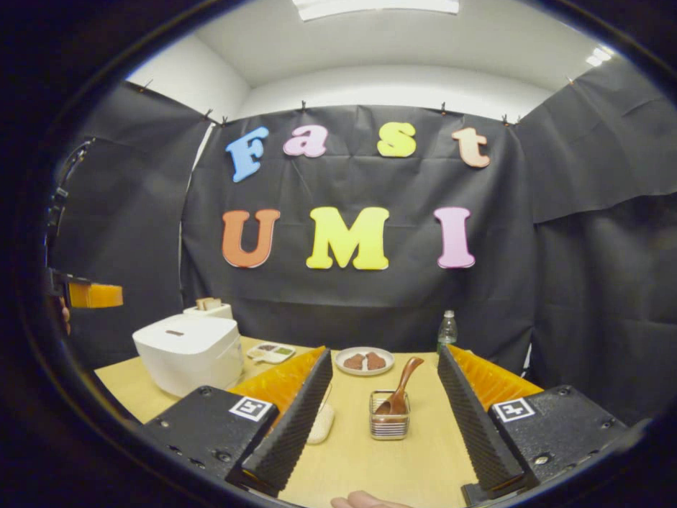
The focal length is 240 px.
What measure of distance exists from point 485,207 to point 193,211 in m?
1.42

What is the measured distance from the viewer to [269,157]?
1068mm

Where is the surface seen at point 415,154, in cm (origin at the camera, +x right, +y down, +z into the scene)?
(34.8, -55.5, 97.1)

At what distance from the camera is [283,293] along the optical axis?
99.2 cm

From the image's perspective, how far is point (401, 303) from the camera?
0.89m

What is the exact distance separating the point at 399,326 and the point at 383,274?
0.26 meters

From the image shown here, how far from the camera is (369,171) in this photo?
100.4cm

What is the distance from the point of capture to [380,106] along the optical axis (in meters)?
1.03

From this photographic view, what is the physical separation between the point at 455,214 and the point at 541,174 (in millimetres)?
523

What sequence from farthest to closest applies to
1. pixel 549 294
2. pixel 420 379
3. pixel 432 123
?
pixel 432 123, pixel 549 294, pixel 420 379

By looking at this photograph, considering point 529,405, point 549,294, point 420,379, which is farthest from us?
point 549,294

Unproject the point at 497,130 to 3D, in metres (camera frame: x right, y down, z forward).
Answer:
(0.840, -0.821, 0.881)

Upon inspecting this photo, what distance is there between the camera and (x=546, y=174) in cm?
66.1

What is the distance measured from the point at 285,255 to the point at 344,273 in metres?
0.28

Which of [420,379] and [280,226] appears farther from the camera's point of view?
[280,226]

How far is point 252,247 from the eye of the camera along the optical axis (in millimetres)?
1026

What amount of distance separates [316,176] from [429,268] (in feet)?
2.32

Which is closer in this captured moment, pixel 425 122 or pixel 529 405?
pixel 529 405

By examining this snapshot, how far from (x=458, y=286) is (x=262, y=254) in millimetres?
880

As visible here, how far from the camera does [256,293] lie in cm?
99.7

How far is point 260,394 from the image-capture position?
86 mm

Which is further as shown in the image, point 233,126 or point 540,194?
point 233,126

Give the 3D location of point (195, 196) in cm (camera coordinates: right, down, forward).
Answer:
(-78.1, -34.3, 101.0)
